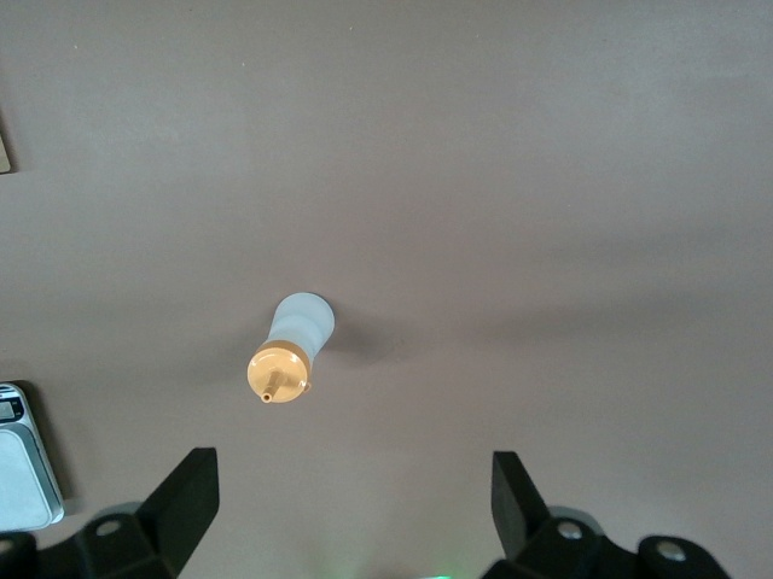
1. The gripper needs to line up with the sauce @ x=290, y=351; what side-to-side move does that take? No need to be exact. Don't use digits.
left seven centimetres
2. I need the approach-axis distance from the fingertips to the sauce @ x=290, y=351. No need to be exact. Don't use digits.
twenty-five centimetres
